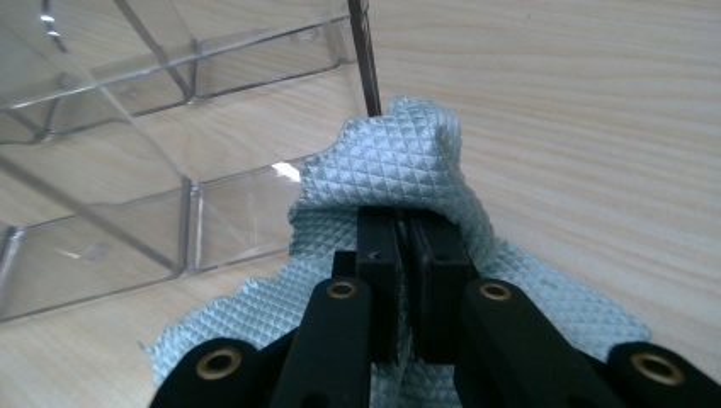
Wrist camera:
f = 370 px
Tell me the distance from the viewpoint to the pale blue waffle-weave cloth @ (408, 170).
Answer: approx. 9.2cm
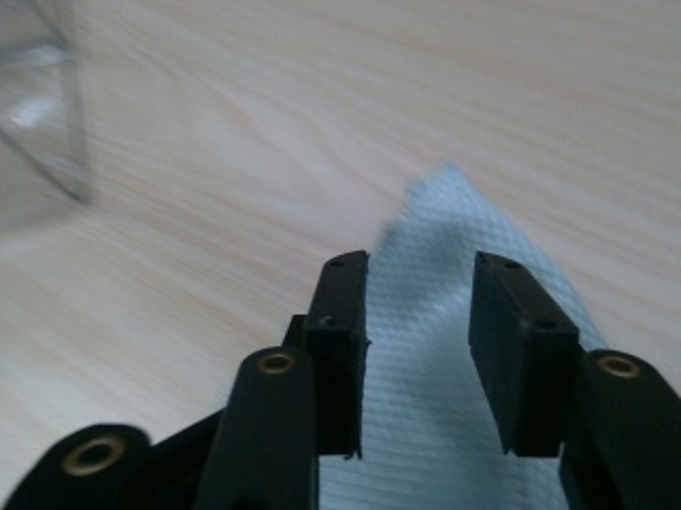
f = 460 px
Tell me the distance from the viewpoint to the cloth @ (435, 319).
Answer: approx. 12.9cm
